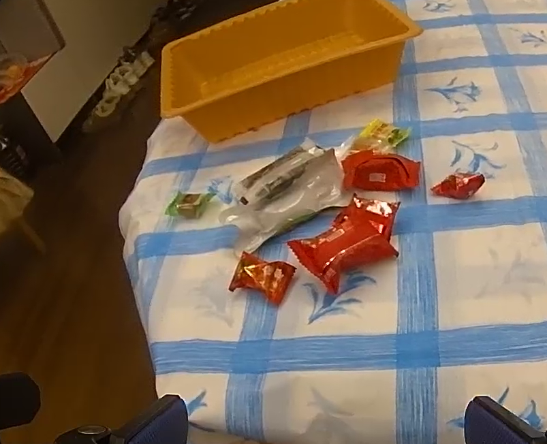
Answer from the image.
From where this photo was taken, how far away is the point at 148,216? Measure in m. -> 0.493 meters.
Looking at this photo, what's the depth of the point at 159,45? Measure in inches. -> 114.1 inches.
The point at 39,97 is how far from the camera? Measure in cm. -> 212.9 centimeters.
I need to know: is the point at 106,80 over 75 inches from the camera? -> Yes.
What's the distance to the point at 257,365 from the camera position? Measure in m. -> 0.338 meters.
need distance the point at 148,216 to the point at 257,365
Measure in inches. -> 8.6 inches.
